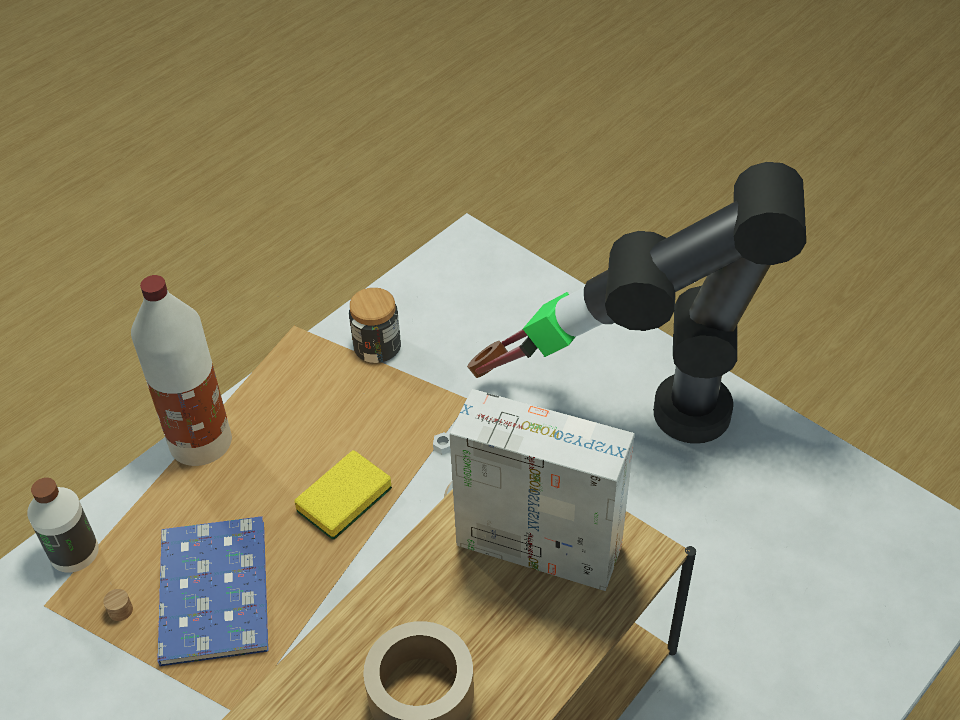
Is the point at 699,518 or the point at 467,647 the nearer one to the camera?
the point at 467,647

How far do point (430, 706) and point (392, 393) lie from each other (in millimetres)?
680

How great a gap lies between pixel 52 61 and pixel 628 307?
304.9 cm

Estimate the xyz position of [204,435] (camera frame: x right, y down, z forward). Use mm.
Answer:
(-371, 102, 1697)

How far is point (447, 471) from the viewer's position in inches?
67.87

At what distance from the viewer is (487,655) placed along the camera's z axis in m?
1.292

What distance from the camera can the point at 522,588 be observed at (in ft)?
4.409

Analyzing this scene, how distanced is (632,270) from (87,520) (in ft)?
2.493

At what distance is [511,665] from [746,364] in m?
1.926

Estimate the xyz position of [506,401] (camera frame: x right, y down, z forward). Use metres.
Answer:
(0.026, 0.041, 1.258)

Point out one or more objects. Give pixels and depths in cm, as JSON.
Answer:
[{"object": "book", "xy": [212, 591], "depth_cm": 158.8}, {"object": "sponge", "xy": [343, 494], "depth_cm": 166.9}]

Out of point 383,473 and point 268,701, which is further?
point 383,473

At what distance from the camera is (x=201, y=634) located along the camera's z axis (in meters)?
1.548

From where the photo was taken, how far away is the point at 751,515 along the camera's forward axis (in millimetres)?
1665

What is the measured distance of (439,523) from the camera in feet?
4.598

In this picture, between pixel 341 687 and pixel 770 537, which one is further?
pixel 770 537

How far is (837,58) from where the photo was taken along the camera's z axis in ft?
12.835

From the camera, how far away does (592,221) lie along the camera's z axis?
343.9 cm
